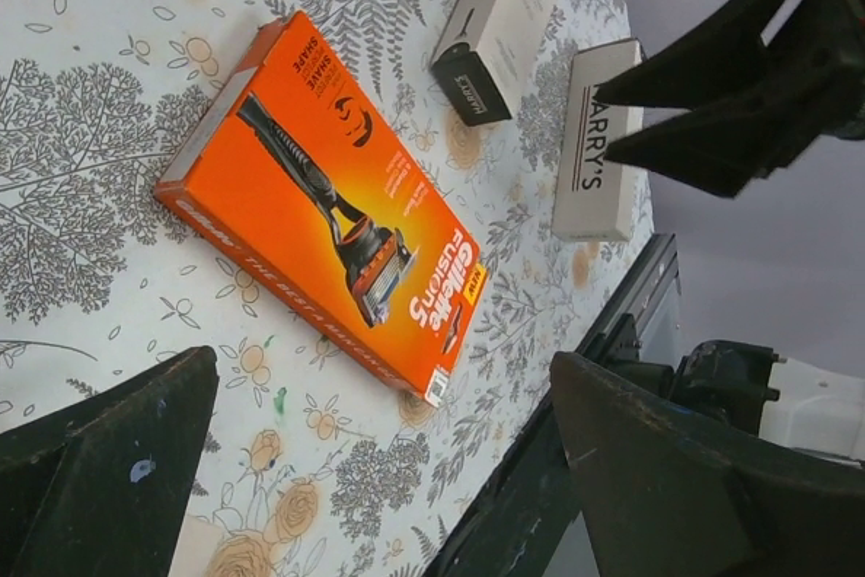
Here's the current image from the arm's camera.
### Bucketing x into two bins where bin 0 is the left half, which does the white box @ 594,200 fall in, column 1 or column 0?
Column 1

### Is the bright-orange cardboard razor pack @ 290,175 farther from the left or right edge of the photo?
Right

